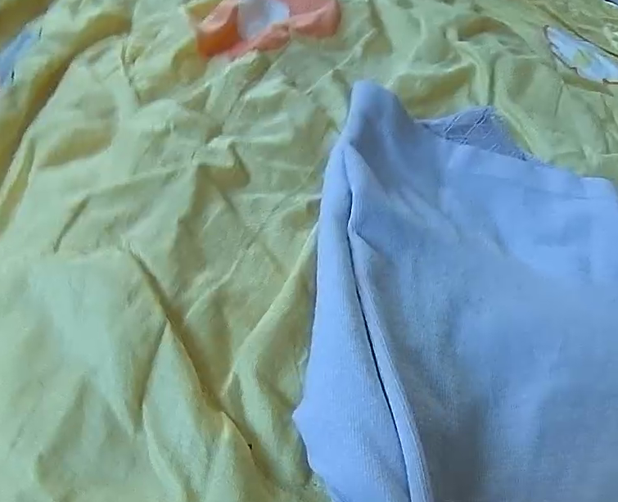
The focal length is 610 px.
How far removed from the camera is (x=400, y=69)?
1.042ft

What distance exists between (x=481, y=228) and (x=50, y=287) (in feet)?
0.526

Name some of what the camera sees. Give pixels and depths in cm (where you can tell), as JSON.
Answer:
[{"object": "small pale lavender-white garment", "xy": [576, 353]}, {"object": "yellow flowered bedspread", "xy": [44, 287], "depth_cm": 19.1}]

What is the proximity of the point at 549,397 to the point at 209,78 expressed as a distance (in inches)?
8.07

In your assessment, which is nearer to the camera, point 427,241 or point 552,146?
point 427,241

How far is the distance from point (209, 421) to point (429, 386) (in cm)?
6.5

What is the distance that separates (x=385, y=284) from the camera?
0.641 ft

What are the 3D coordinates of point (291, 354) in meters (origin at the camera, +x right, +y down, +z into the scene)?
(-0.006, 0.033, 0.195)

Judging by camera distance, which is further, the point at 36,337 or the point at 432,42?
the point at 432,42

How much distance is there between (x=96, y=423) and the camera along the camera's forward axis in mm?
164

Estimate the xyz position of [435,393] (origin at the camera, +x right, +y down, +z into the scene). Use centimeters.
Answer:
(3.7, 4.1, 17.3)

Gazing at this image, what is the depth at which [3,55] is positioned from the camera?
11.82 inches

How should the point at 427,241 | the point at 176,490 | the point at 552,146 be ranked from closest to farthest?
the point at 176,490, the point at 427,241, the point at 552,146

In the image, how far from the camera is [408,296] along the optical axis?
19.7 cm

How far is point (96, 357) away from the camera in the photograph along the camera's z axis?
0.176 meters

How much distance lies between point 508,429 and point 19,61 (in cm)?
28.9

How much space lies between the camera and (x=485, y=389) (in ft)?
0.582

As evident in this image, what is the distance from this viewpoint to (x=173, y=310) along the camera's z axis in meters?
0.190
